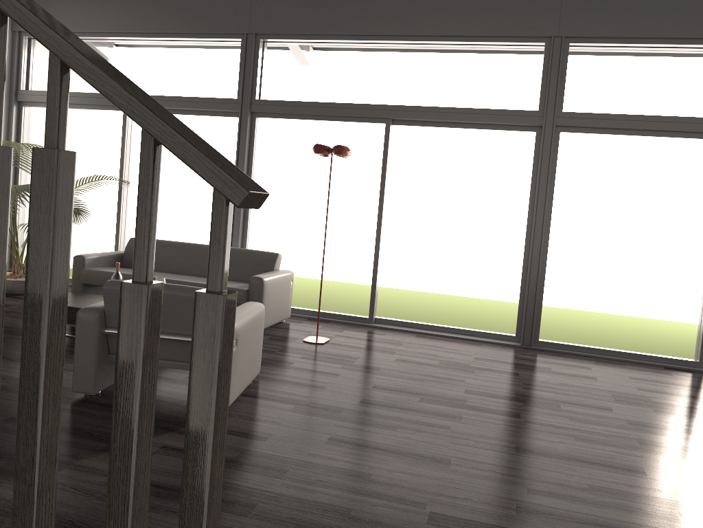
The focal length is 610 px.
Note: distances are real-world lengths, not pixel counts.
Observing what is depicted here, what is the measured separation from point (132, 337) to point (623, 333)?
24.8 feet

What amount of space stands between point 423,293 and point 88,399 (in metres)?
6.48

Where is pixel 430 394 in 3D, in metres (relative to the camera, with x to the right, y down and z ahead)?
(0.55, 1.08, 4.24)

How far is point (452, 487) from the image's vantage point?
2.83 metres

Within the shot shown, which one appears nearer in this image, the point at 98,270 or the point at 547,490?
the point at 547,490

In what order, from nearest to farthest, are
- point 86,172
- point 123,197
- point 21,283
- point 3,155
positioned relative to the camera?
point 3,155 < point 21,283 < point 123,197 < point 86,172

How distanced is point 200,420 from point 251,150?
6.25m

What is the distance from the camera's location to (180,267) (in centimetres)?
651

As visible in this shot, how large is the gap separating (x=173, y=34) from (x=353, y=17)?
85.0 inches

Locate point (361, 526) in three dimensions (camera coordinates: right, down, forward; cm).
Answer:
(4, 113, 242)

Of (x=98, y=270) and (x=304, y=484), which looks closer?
(x=304, y=484)

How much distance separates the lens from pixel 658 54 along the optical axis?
745 cm

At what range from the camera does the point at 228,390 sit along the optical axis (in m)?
0.84

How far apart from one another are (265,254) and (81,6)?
3.87m

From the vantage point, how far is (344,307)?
24.9 ft

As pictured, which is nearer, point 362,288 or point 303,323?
point 303,323

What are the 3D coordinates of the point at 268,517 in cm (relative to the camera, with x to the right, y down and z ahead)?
(-33, 110, 242)

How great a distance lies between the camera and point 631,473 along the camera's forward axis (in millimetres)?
3171

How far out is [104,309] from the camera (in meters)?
3.58

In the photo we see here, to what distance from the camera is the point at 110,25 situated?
7.19 m

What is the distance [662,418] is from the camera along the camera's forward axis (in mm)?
4160

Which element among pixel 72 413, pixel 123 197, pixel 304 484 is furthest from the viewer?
pixel 123 197

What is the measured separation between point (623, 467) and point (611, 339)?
13.2 ft
